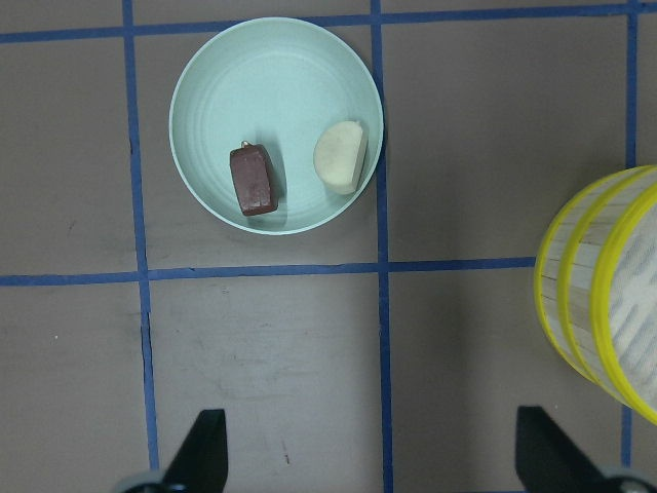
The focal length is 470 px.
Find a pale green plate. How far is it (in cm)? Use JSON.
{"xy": [272, 81], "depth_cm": 46.2}
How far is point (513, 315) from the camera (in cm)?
47.2
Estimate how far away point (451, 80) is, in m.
0.46
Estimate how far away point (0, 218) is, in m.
0.48
